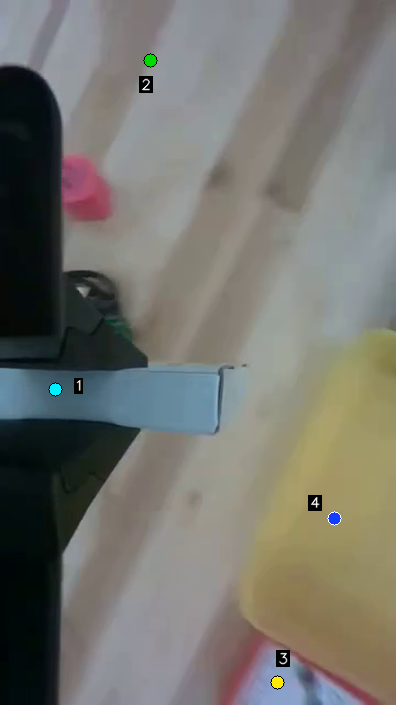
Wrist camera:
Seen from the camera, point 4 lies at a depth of 258 millimetres.
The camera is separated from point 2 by 292 millimetres.
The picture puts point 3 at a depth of 228 millimetres.
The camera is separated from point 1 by 87 millimetres.
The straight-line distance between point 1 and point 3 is 261 millimetres.
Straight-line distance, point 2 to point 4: 388 millimetres.
